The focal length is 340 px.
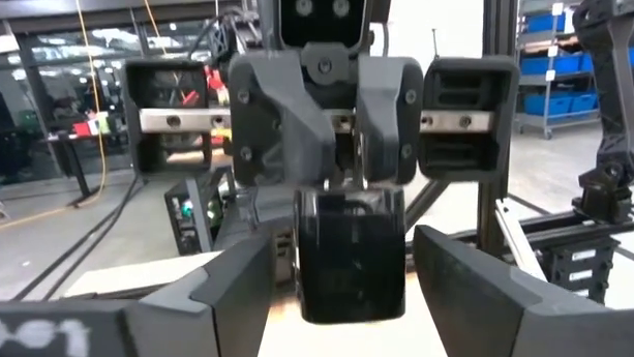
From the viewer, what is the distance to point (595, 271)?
0.591 metres

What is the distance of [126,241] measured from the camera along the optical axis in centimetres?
278.3

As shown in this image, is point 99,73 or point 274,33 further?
point 99,73

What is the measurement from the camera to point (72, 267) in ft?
7.739

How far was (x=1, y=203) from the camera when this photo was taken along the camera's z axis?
408.0 cm

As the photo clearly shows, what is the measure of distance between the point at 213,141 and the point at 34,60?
5201 millimetres

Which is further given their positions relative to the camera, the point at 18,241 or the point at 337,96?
the point at 18,241

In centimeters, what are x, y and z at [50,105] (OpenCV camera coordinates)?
(-325.2, -89.4, 405.2)

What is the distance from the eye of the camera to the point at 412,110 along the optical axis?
149 millimetres

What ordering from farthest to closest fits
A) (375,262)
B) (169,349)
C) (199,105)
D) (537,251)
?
(537,251) → (199,105) → (375,262) → (169,349)

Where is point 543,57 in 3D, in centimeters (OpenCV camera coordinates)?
(278.3, -148.6, 408.7)

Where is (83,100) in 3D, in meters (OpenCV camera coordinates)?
(-2.864, -0.949, 4.078)

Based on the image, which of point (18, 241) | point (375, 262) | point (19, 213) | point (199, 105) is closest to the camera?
point (375, 262)

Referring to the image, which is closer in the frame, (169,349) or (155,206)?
(169,349)

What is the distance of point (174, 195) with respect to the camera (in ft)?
7.430

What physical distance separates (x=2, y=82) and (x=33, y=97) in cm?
43.8

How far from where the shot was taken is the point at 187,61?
158 millimetres

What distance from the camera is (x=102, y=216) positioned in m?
3.436

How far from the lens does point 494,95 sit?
0.167 m

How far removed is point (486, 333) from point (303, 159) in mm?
62

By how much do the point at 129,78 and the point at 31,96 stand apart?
17.121 ft

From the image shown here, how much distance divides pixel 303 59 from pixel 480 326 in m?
0.135

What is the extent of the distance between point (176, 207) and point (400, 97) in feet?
7.786
